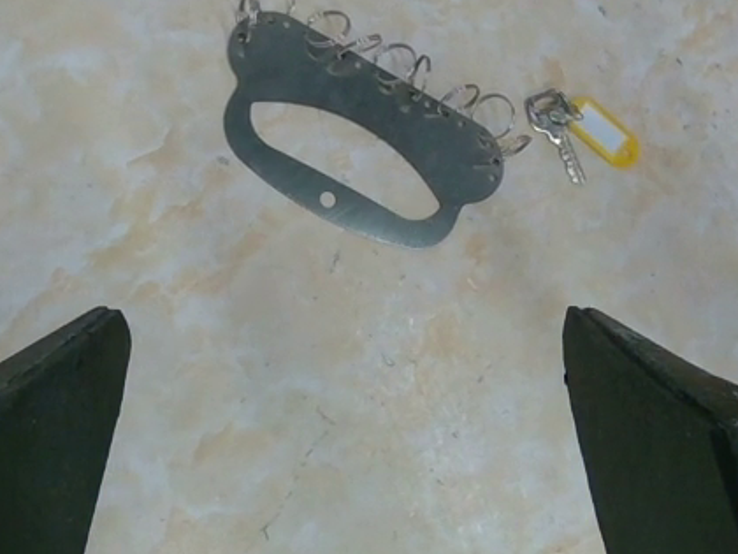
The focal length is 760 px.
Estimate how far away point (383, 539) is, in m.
0.33
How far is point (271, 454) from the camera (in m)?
0.33
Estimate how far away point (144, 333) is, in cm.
32.1
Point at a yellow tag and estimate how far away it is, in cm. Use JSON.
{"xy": [598, 127], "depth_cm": 41.5}
